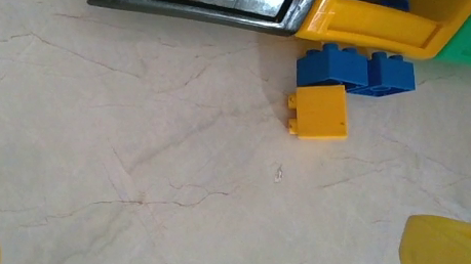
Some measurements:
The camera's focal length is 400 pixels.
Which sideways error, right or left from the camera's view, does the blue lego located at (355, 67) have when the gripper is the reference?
right
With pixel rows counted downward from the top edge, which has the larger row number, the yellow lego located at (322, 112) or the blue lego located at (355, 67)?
the yellow lego
